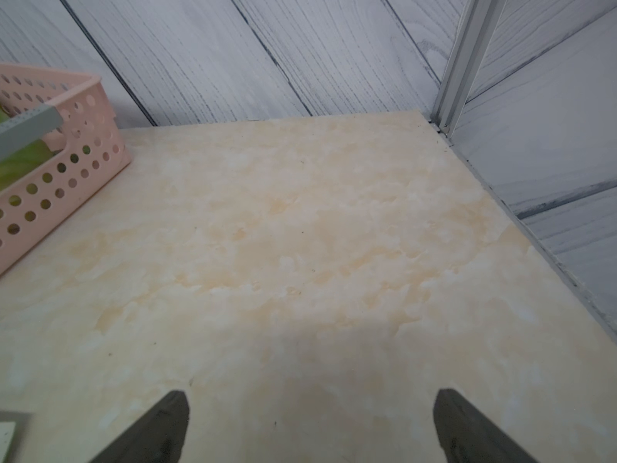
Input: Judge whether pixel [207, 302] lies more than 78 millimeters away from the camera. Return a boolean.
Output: true
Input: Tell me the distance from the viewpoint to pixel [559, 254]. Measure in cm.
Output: 27.3 centimeters
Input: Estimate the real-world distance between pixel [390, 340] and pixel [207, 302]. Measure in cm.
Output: 13.2 centimeters
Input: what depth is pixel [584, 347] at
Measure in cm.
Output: 17.1 centimeters
